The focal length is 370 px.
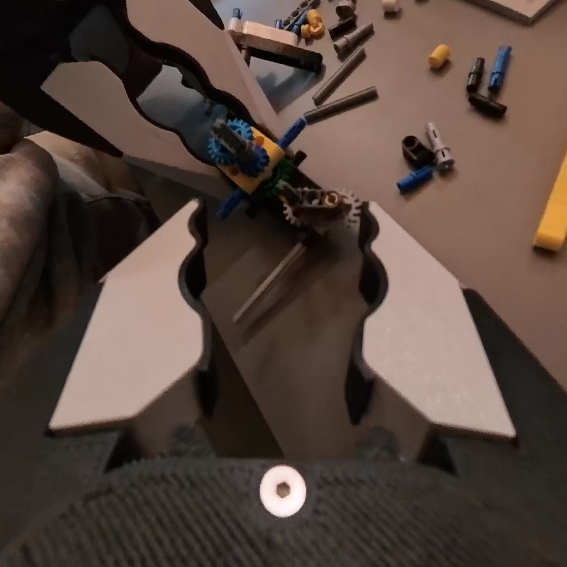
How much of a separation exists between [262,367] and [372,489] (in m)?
0.114

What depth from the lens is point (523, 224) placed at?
14.0 cm

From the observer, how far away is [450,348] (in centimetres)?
7.7

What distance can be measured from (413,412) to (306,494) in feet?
0.079

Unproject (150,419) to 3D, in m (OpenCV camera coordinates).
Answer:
(-0.023, 0.022, 0.068)

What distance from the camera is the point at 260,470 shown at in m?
0.056

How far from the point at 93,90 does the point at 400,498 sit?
0.172 meters

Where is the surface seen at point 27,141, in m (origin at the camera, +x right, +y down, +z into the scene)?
(-0.162, -0.092, 0.227)

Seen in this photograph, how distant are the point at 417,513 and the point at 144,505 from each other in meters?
0.035

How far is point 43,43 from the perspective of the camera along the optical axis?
0.140 meters

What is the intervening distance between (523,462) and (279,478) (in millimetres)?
38

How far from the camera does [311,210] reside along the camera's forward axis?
0.484ft

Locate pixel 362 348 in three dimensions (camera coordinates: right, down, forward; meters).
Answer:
(0.016, 0.012, 0.078)

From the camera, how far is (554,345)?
0.420 ft

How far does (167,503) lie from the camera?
0.174ft

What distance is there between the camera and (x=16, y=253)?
7.10 inches

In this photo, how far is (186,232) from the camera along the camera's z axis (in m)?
0.109
